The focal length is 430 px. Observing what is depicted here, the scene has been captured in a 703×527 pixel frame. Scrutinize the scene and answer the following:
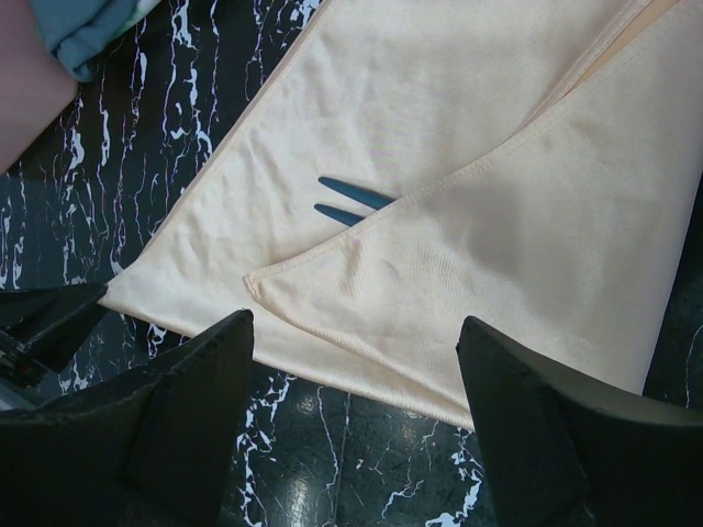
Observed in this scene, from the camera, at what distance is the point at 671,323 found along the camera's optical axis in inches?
7.53

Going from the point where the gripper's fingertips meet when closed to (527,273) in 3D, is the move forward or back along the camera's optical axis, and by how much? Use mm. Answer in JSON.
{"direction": "forward", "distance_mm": 71}

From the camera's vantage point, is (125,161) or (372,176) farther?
(125,161)

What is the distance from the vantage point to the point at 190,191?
1.146 ft

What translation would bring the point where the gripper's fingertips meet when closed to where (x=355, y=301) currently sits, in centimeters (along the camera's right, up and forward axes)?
(0.1, -0.2, 12.4)

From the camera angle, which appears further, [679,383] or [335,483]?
[335,483]

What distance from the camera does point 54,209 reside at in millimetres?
468

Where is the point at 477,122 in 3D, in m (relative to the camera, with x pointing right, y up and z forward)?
(0.065, 0.078, 0.229)

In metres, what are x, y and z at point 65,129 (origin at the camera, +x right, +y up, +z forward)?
(-0.305, 0.146, 0.446)

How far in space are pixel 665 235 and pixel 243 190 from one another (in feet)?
0.85

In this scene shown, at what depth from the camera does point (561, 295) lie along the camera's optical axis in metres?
0.21

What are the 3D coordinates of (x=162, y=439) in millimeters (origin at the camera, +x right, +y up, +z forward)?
(-37, -33, 82)

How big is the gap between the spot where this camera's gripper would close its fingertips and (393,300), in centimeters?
11.4

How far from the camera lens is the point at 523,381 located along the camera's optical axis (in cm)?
9.0

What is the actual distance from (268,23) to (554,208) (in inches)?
9.09

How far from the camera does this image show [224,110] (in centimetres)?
32.6

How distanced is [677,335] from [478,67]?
0.16 metres

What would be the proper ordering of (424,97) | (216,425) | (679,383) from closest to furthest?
(216,425), (679,383), (424,97)

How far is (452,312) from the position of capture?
24.0 cm

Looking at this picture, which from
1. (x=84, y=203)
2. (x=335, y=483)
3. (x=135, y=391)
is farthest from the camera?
(x=84, y=203)

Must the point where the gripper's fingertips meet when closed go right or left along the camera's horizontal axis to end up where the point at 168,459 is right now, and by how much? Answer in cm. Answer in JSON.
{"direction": "left", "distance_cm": 3.5}

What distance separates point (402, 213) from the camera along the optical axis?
254 millimetres

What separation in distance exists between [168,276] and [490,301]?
0.27m

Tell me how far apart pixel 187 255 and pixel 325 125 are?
0.17 m

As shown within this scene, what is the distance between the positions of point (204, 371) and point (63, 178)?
462 millimetres

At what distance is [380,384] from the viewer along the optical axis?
265mm

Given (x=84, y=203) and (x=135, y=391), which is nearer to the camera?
(x=135, y=391)
